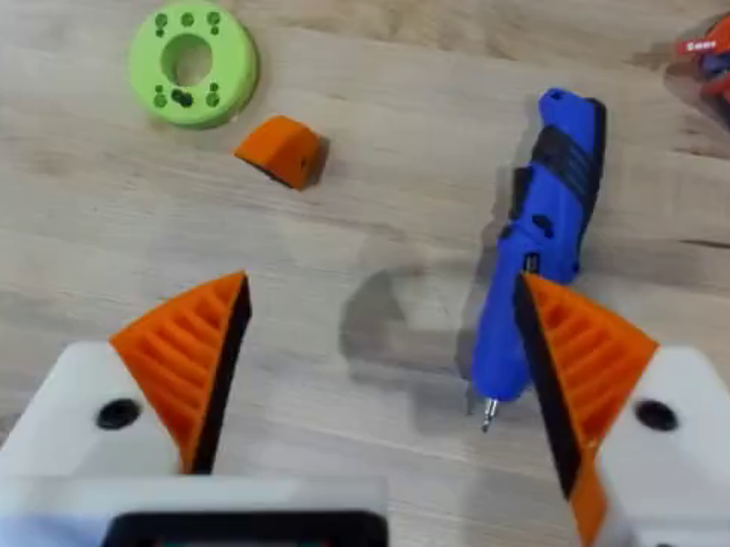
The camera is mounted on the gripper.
How far is the surface at (213, 211) from me, looking through this camera?
408 mm
Is the separation between the blue screwdriver located at (542, 228) and the camera under 150 mm? Reply YES or NO.
NO
Please compare the surface at (242, 50) and the surface at (70, 397) and say which is nearer to the camera.
the surface at (70, 397)
Estimate the real-world distance between the surface at (484, 259) and the blue screwdriver located at (542, 228).
53 mm
Tell me the distance between the camera and the surface at (484, 259).
387 mm
